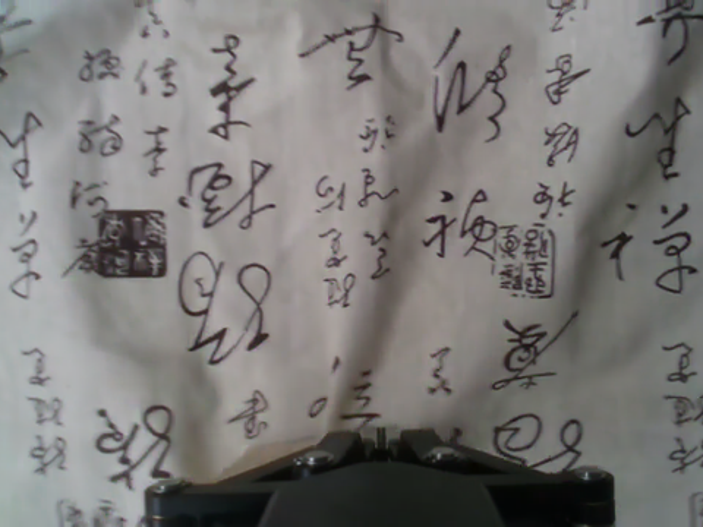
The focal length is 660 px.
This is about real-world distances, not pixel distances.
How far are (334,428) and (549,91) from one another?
0.182 meters

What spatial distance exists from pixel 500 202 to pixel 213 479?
0.605 feet

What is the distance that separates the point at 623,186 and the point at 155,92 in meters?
0.217

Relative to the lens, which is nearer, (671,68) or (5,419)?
(671,68)

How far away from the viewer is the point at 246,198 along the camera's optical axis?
0.309 m

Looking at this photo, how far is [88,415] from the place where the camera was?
31.8 cm

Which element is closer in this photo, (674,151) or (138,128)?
(674,151)

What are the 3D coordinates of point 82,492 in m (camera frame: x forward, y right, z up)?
(0.320, -0.125, -0.107)

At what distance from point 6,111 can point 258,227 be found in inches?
5.02

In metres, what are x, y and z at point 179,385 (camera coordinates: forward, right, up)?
(0.314, -0.080, -0.057)

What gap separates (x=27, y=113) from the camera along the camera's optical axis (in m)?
0.316

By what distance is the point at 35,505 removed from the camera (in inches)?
12.74

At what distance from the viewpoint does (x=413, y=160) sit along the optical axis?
0.299 metres

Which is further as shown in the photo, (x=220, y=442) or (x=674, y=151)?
(x=220, y=442)

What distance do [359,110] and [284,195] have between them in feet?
0.170

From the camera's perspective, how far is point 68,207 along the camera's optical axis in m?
0.317

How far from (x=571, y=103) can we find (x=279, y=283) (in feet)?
0.511

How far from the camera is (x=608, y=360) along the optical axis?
0.295 metres

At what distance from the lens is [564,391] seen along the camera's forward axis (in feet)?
0.974

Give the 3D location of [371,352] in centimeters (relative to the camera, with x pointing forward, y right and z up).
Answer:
(30.5, 0.9, -4.1)

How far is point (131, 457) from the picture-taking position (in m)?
0.316
